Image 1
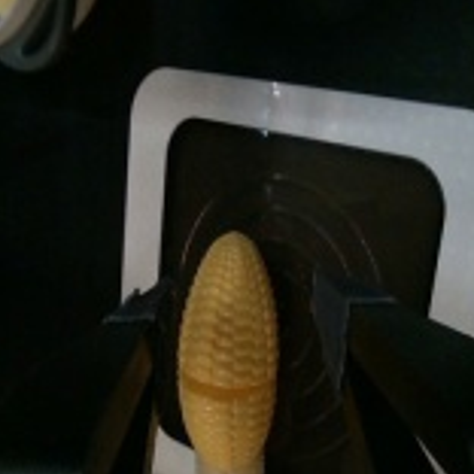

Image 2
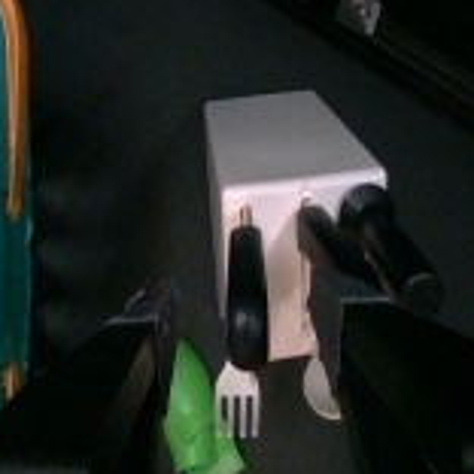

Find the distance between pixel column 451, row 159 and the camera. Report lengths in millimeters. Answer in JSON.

{"answer_mm": 350}

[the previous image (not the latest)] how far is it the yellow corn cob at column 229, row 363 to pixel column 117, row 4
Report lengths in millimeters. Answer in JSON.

{"answer_mm": 144}

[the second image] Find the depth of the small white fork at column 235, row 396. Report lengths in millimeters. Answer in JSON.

{"answer_mm": 244}

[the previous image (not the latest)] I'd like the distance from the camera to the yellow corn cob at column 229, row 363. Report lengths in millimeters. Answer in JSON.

{"answer_mm": 178}

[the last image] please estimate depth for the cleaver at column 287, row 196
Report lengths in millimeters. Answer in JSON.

{"answer_mm": 200}

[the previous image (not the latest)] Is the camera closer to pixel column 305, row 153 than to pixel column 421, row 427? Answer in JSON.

{"answer": false}

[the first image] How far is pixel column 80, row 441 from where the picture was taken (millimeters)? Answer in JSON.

{"answer_mm": 75}

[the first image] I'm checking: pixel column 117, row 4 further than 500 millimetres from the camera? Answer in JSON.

{"answer": false}

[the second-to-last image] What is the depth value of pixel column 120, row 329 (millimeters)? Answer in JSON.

{"answer_mm": 110}

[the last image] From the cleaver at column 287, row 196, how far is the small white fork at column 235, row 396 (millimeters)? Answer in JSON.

{"answer_mm": 89}

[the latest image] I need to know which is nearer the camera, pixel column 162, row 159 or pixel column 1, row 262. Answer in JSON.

{"answer": "pixel column 1, row 262"}

